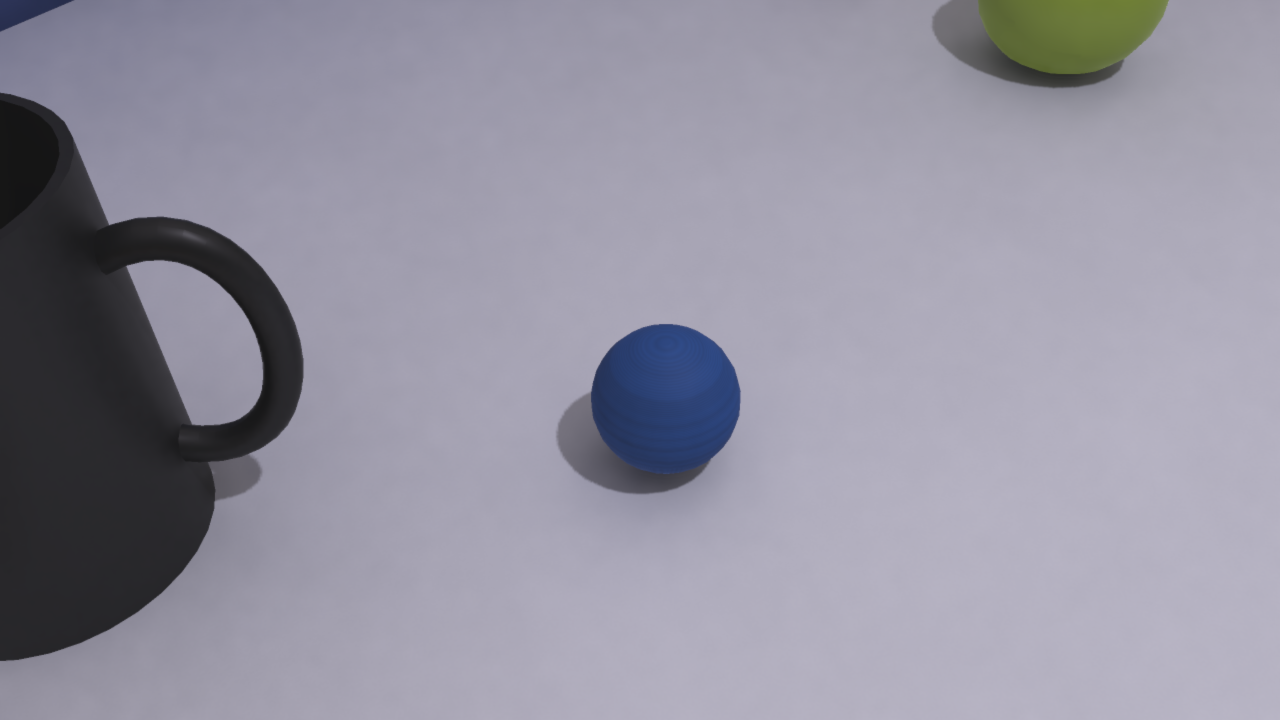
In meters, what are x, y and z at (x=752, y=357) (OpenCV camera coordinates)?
(0.037, -0.001, 0.354)

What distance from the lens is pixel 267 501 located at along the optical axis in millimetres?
311

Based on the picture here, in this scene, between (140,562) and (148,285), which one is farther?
(148,285)

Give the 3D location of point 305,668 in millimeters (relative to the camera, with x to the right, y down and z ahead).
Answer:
(-84, 77, 271)

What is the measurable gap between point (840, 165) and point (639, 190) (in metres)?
0.083

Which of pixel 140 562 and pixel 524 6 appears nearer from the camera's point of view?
pixel 140 562

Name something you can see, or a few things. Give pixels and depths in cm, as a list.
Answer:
- ball [665, 398]: 28.9 cm

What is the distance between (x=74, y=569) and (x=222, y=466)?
6.3 cm

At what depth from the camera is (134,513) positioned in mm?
270

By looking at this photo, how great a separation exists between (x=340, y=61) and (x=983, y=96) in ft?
0.967

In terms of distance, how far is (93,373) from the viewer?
246 millimetres

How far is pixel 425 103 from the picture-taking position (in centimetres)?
47.8

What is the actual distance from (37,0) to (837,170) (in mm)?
423

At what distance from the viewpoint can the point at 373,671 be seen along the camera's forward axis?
0.887ft

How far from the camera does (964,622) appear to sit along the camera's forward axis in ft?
0.916

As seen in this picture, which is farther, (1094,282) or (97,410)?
(1094,282)

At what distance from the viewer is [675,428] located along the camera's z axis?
290mm

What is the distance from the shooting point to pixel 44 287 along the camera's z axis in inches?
8.93
